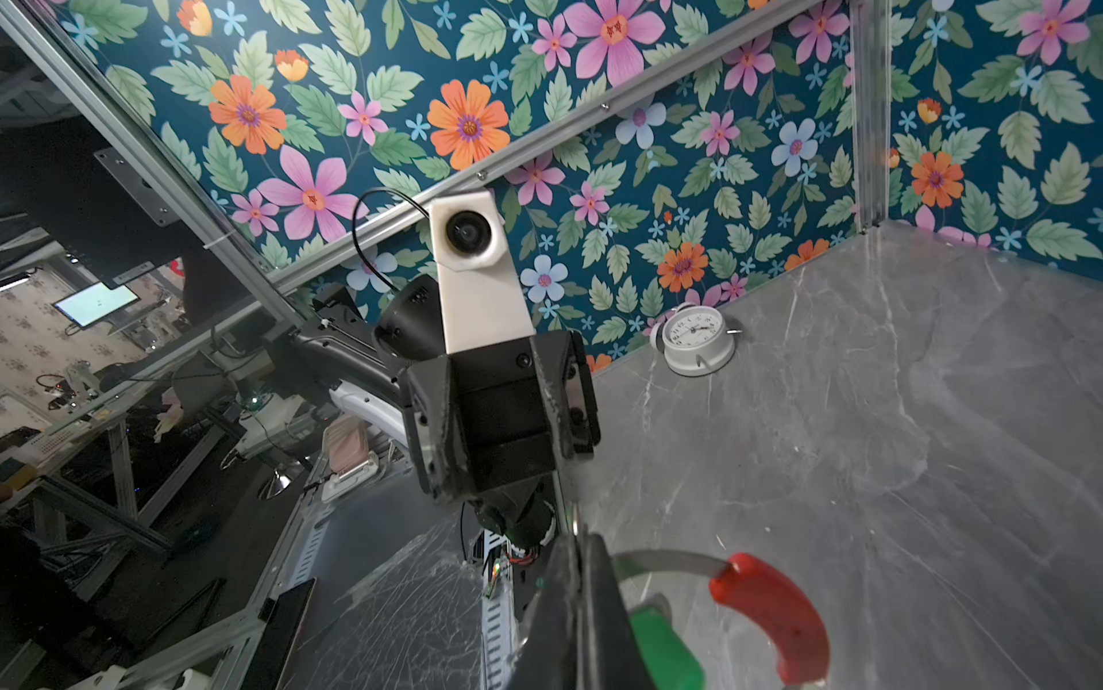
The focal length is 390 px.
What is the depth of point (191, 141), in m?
0.53
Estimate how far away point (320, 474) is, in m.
0.88
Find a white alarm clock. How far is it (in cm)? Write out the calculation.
Location: (698, 341)
Edges: (669, 365), (722, 314)
Size in pixels = √((722 - 669)² + (365 - 314)²) = 74 px
Actual size ≈ 11.5 cm
Depth = focal length · actual size / size in pixels = 390 · 11.5 / 74 = 60.6 cm
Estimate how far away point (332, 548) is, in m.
0.67
